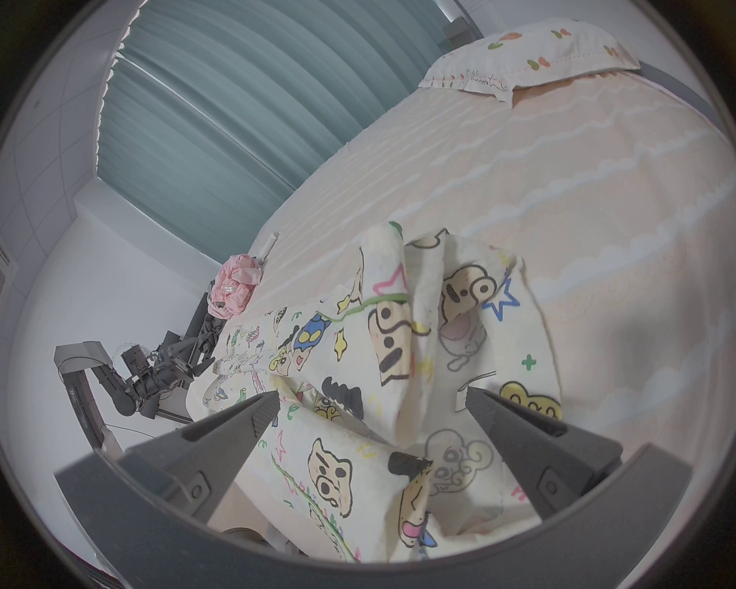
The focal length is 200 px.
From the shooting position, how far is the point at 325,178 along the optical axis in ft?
2.413

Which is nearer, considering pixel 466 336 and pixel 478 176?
pixel 466 336

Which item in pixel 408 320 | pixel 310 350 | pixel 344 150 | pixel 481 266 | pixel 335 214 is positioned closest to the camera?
pixel 408 320

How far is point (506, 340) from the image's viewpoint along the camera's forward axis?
0.323ft

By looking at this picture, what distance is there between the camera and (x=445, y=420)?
0.102 m

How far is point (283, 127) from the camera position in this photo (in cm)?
108.6

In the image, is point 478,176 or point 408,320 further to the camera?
point 478,176

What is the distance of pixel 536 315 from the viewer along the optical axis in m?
0.091

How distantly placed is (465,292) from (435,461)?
0.101 m

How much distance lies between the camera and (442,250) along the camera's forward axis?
102mm

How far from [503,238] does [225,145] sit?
77.70 inches

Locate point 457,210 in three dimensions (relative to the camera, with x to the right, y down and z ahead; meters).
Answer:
(0.087, -0.082, 0.174)

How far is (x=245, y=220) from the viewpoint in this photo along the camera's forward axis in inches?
69.67

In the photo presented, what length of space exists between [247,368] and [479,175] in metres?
0.401

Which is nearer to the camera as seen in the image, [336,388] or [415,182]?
[336,388]

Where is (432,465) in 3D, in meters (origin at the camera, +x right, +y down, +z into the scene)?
(0.031, 0.081, 0.075)

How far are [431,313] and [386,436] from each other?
6.1 centimetres

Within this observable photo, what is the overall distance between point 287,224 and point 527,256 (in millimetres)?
801

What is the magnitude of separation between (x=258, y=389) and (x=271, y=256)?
51.0cm

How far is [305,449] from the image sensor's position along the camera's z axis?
0.364ft

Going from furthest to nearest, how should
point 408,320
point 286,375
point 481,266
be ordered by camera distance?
point 286,375 > point 481,266 > point 408,320

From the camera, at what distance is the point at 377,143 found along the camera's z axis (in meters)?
0.506

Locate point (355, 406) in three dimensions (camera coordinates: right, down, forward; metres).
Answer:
(-0.007, 0.059, 0.097)
